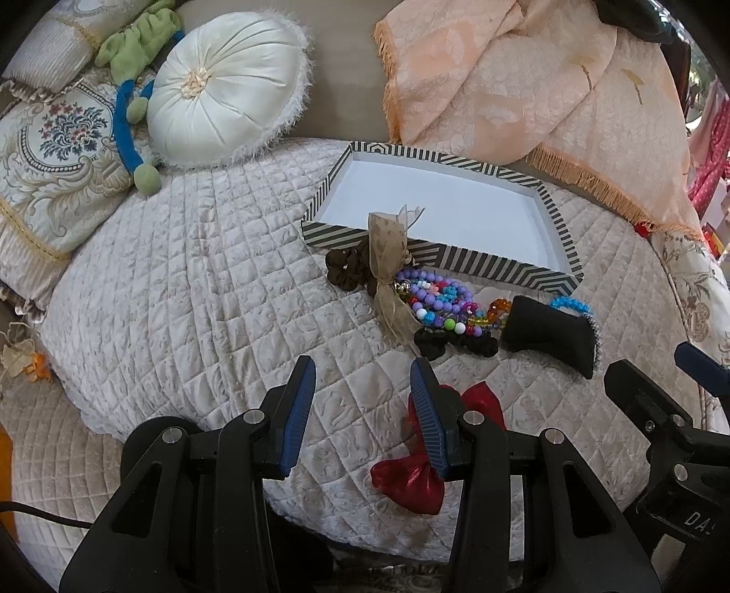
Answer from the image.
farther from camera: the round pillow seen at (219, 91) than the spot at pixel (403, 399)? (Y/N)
Y
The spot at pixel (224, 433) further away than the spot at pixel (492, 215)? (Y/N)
N
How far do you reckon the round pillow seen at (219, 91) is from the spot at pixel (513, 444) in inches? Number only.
23.2
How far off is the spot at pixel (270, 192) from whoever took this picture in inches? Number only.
15.2
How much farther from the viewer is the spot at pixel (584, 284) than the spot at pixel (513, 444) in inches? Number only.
8.7
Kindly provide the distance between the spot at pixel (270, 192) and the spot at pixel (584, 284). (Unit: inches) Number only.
18.3
